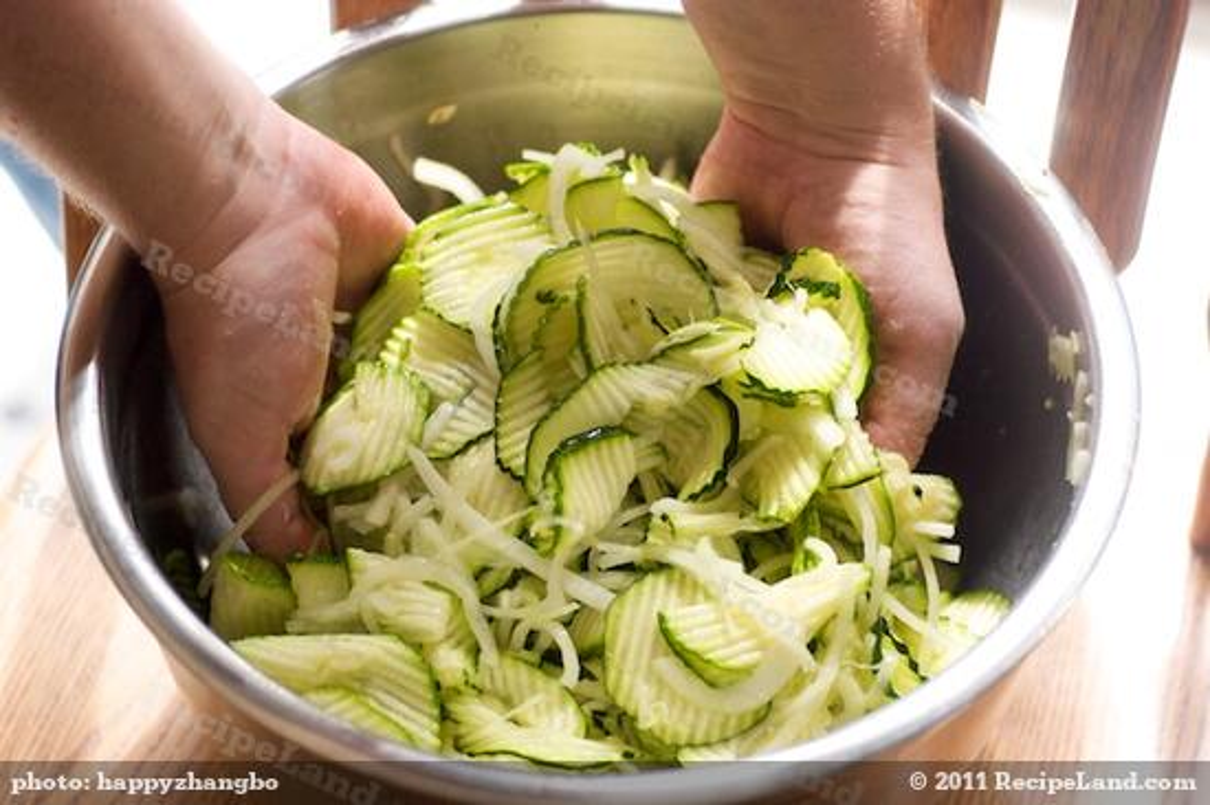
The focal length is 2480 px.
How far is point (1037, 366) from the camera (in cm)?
61.7
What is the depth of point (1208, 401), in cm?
70.1
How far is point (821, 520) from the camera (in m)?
0.60
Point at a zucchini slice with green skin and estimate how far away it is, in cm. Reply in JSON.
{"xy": [621, 278], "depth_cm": 61.7}
